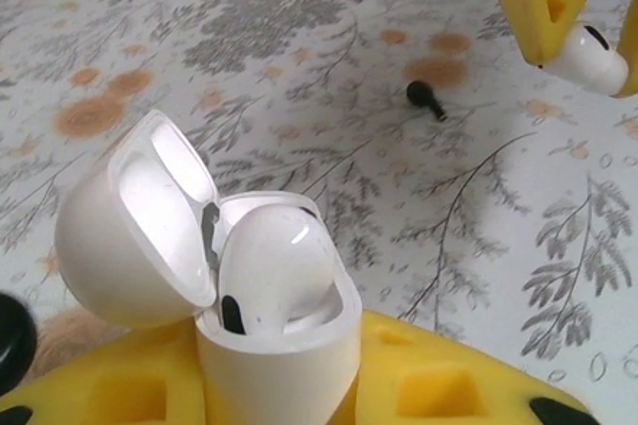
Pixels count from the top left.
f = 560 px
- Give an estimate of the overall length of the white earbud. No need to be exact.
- About 2 cm.
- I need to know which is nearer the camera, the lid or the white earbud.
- The lid.
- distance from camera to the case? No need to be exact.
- About 6 cm.
